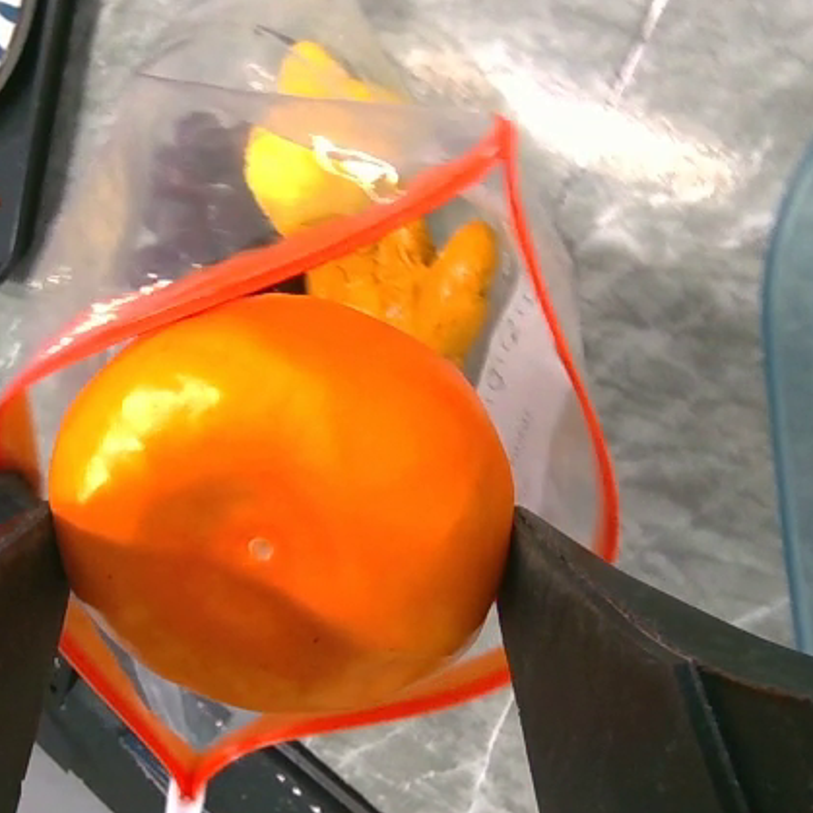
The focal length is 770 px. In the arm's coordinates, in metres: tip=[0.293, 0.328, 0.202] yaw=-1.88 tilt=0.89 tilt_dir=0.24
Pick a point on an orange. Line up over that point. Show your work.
Orange: at (282, 480)
Where the gripper would land: (280, 521)
Offset right in the image: about 0.017 m
Offset up in the image: about 0.014 m
Image right, in the arm's axes = (cos(yaw), sin(yaw)) = (cos(-1.88), sin(-1.88)) = (-0.304, -0.953)
Image up, in the arm's axes = (-sin(yaw), cos(yaw)) = (0.953, -0.304)
Move = offset right * image right + offset up * image up = 0.017 * (-0.304, -0.953) + 0.014 * (0.953, -0.304) = (0.008, -0.020) m
Target = tip + move = (0.293, 0.328) + (0.008, -0.020) = (0.301, 0.308) m
Length of the move = sqrt(0.008^2 + (-0.020)^2) = 0.022 m
Lined up already (within 0.02 m)? 0.022 >= 0.02, so no
